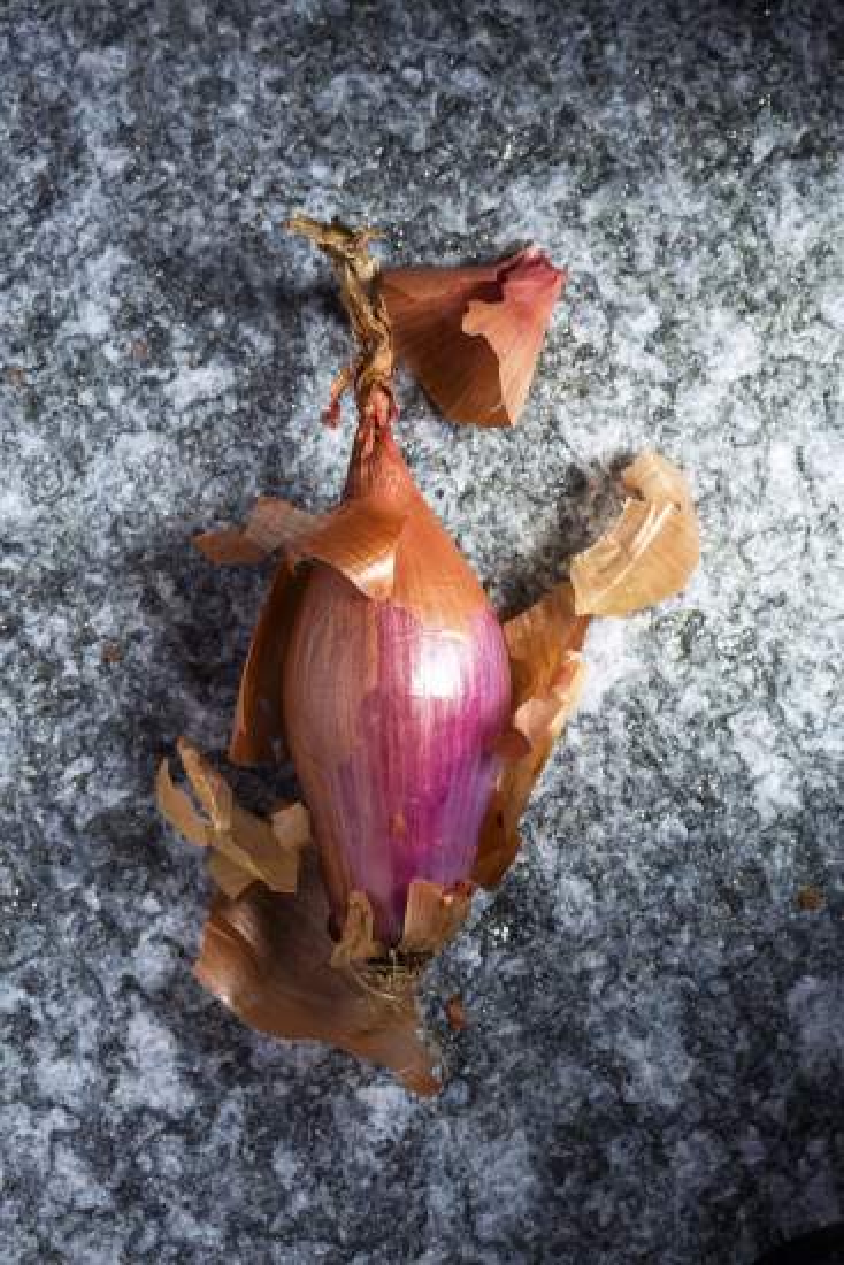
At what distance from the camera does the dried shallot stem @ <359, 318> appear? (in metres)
0.412 m.
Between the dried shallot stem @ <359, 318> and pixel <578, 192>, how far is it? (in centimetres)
5.1 cm.
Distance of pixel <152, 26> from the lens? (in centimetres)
43.5 cm.
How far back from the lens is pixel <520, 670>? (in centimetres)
42.1 cm.
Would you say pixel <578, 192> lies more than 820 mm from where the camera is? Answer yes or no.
No.
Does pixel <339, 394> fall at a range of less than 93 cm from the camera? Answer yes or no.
Yes.
